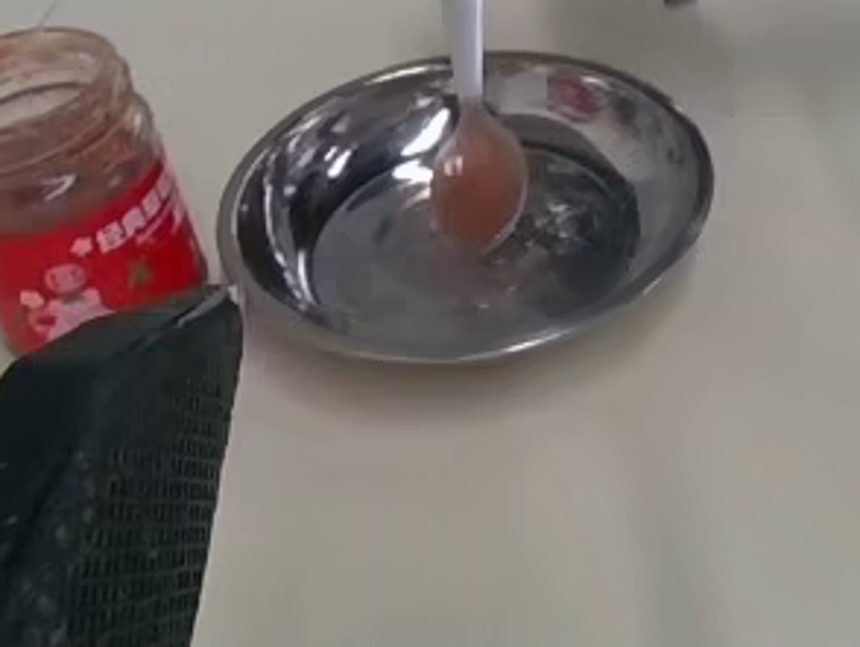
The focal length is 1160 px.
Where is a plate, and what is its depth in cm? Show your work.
Position in the image: (329, 247)
Opposite edges: (220, 207), (709, 207)
Span in pixels = 709 - 220 = 489 px
Physical span ≈ 13.7 cm
Depth = focal length · physical span / span in pixels = 1160 · 13.7 / 489 = 32.5 cm
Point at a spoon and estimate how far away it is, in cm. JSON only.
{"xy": [478, 174], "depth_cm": 33.2}
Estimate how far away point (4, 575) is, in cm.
6.0
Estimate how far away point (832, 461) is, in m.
0.271
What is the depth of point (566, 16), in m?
0.437
